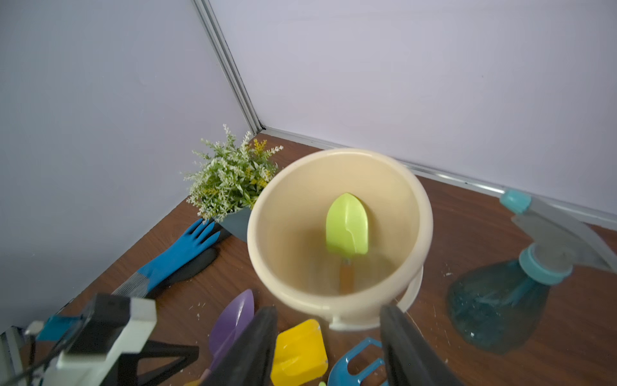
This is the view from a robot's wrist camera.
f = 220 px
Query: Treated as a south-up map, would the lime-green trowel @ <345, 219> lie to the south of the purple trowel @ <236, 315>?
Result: Yes
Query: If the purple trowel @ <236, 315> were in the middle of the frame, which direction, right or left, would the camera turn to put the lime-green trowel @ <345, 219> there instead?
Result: Right
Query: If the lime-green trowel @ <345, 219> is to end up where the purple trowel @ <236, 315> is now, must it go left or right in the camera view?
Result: Left
